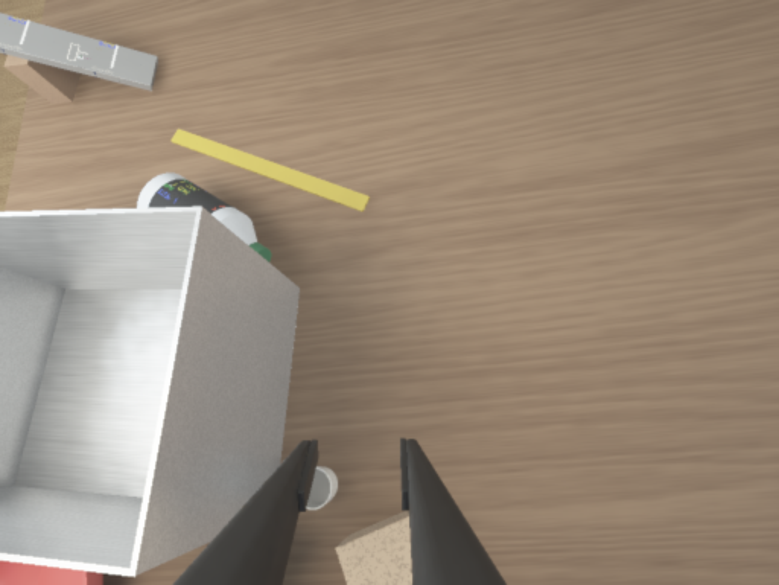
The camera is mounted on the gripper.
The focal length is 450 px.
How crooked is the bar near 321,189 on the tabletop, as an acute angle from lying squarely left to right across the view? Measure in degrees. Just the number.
25
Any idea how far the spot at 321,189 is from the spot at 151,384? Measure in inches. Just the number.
11
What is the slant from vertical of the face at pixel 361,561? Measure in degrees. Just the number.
90
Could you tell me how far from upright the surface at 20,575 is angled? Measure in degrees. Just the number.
52
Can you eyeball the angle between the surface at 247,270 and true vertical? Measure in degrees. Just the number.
0
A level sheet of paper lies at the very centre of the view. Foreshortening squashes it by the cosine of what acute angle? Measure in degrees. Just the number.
19
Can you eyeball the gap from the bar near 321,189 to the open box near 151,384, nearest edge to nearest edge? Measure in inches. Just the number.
4
